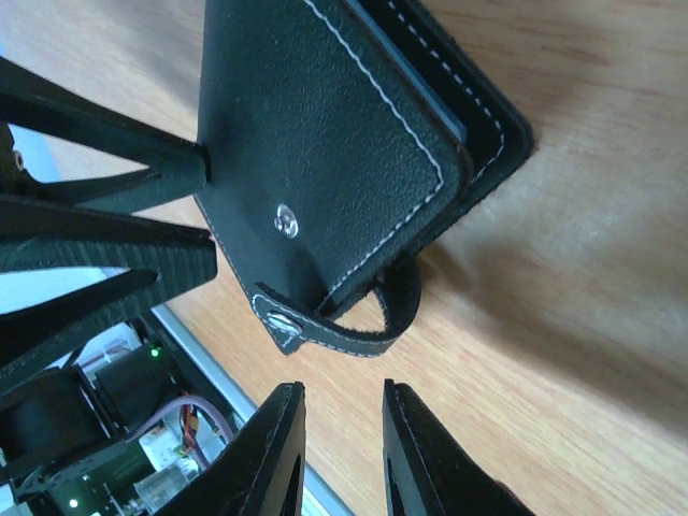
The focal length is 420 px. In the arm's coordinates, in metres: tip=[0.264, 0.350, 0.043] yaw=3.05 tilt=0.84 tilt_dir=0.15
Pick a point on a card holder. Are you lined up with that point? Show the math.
Card holder: pixel (355, 133)
Spot straight below the gripper: (432, 334)
Gap right in the picture ≈ -0.010 m
Gap up in the picture ≈ 0.056 m
Picture right, in the arm's axes = (cos(yaw), sin(yaw)) = (cos(3.05), sin(3.05)) = (-0.996, 0.091)
Picture up, in the arm's axes = (-sin(yaw), cos(yaw)) = (-0.091, -0.996)
Move = gap right * picture right + gap up * picture up = -0.010 * (-0.996, 0.091) + 0.056 * (-0.091, -0.996) = (0.005, -0.057) m
Goal = tip + move = (0.264, 0.350) + (0.005, -0.057) = (0.269, 0.293) m
Length of the move = sqrt(0.005^2 + (-0.057)^2) = 0.057 m
Lined up (within 0.02 m)? 0.057 >= 0.02, so no
